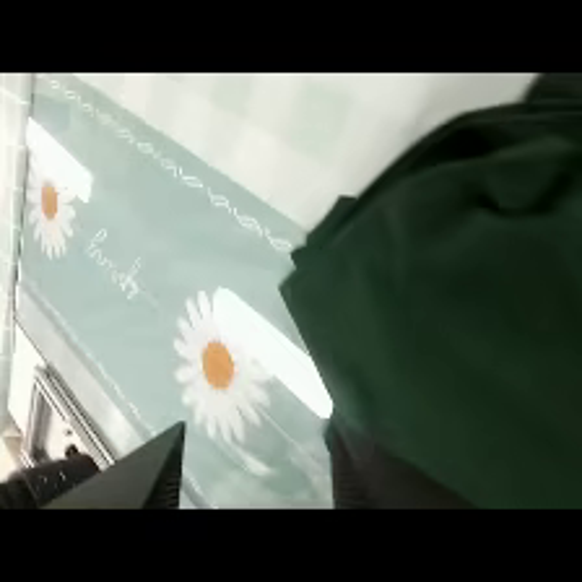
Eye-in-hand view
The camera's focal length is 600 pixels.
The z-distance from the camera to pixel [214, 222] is 43.7 cm.
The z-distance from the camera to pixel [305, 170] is 35.9 cm.
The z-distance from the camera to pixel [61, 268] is 66.4 cm.
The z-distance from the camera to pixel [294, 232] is 37.4 cm.
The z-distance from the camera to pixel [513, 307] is 26.7 cm.
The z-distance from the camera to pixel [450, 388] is 29.7 cm.
